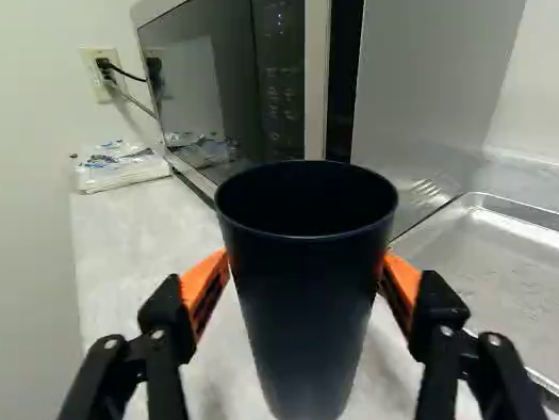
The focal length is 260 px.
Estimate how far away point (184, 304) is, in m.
0.13
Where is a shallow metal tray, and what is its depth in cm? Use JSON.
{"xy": [542, 276], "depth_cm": 29.8}
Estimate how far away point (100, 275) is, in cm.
31.8
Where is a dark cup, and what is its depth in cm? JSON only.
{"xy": [306, 225], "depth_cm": 18.2}
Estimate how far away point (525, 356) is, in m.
0.21
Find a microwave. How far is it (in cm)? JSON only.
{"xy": [284, 47], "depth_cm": 18.0}
